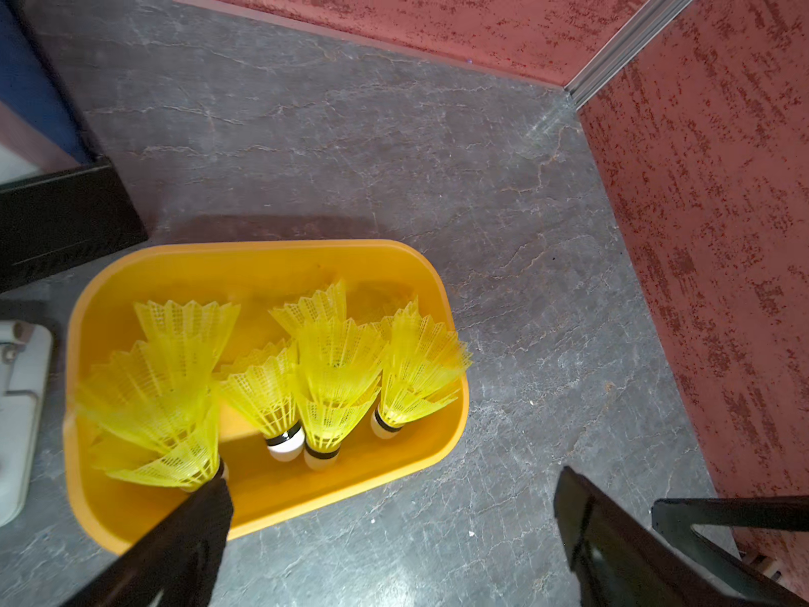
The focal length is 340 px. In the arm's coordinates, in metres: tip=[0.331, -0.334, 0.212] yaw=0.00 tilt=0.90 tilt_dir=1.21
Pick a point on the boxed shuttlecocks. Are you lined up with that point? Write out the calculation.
Boxed shuttlecocks: at (333, 367)
Spot straight below the gripper: (294, 459)
Gap right in the image ≈ 0.013 m
Gap up in the image ≈ 0.054 m
Image right, in the arm's axes = (cos(yaw), sin(yaw)) = (cos(0.00), sin(0.00)) = (1.000, 0.000)
Image up, in the arm's axes = (-sin(yaw), cos(yaw)) = (0.000, 1.000)
Move = gap right × image right + gap up × image up = 0.013 × (1.000, 0.000) + 0.054 × (0.000, 1.000) = (0.013, 0.054) m
New position = tip + move = (0.331, -0.334) + (0.013, 0.054) = (0.344, -0.280) m
Length of the move = √(0.013² + 0.054²) = 0.056 m
Lined up (within 0.02 m)? 0.056 ≥ 0.02, so no
